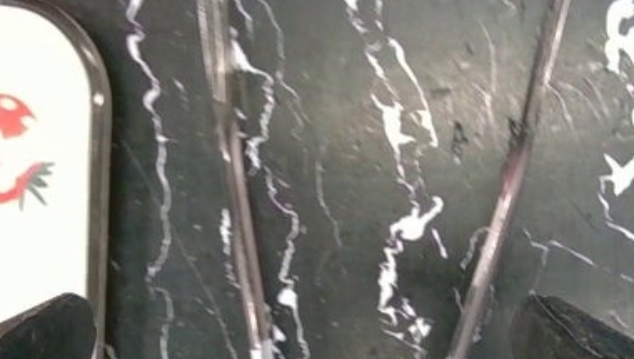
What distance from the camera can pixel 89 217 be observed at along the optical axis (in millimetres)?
300

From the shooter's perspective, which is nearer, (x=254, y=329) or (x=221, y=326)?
(x=254, y=329)

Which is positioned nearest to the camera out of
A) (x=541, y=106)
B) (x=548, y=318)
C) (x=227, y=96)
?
(x=548, y=318)

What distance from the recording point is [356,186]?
28.0 centimetres

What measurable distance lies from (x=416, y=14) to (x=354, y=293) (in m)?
0.109

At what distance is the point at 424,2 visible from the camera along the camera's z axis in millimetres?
276

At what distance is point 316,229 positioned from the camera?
0.930 ft

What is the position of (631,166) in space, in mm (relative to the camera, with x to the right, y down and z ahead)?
(115, -5, 262)

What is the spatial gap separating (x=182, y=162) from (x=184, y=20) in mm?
56

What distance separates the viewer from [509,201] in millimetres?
269

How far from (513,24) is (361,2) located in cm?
5.8

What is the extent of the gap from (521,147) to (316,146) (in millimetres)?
78

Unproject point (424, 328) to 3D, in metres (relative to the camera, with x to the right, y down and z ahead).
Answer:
(0.042, 0.057, 0.276)

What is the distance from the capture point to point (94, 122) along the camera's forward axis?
29.7 cm

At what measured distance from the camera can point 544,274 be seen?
0.267 m

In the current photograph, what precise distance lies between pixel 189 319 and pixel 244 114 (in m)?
0.086

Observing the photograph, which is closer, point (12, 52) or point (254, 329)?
point (254, 329)

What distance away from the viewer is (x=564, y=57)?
10.48 inches

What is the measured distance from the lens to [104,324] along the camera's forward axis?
0.294 metres

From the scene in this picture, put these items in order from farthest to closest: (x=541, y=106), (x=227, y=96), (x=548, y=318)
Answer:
(x=227, y=96), (x=541, y=106), (x=548, y=318)

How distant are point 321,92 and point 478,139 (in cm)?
6.3

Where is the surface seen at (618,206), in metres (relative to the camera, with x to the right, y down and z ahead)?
(0.111, 0.010, 0.262)
